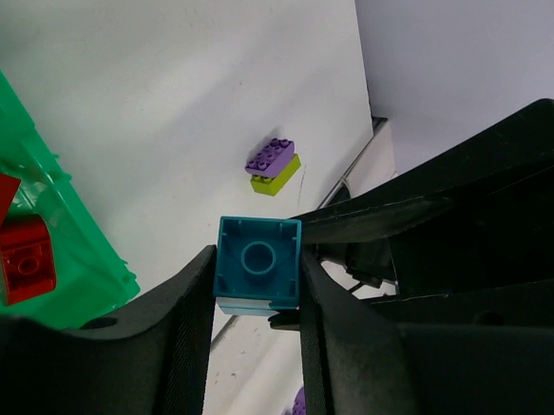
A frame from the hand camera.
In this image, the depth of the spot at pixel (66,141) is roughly 284 mm.
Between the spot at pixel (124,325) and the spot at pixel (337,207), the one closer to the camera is the spot at pixel (124,325).
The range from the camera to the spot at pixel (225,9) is 377 mm.
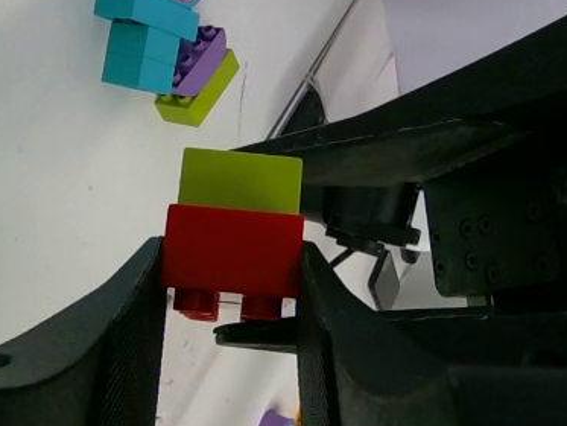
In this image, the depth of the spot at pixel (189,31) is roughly 382 mm.
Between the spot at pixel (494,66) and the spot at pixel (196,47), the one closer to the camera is the spot at pixel (494,66).
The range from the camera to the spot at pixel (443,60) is 768 mm.
